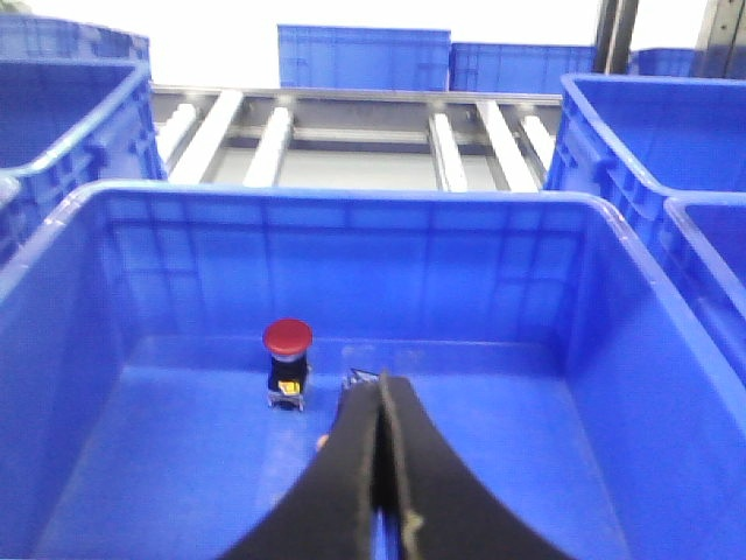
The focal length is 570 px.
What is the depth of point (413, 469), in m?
0.080
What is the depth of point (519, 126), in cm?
109.5
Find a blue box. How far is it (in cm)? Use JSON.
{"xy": [483, 67], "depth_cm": 176.6}
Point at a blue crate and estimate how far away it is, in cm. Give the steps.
Position in the image: (319, 57)
Endpoints: (280, 55), (448, 61)
Apparent size = √((448 - 280)² + (61 - 55)²) = 168 px
Actual size ≈ 41.9 cm
Depth = focal length · actual size / apparent size = 570 · 41.9 / 168 = 142.2 cm
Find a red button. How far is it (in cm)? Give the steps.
Position in the image: (288, 337)
Endpoints: (264, 337), (311, 337)
Apparent size = 311 - 264 = 47 px
Actual size ≈ 3.7 cm
Depth = focal length · actual size / apparent size = 570 · 3.7 / 47 = 44.9 cm
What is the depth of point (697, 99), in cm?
75.7
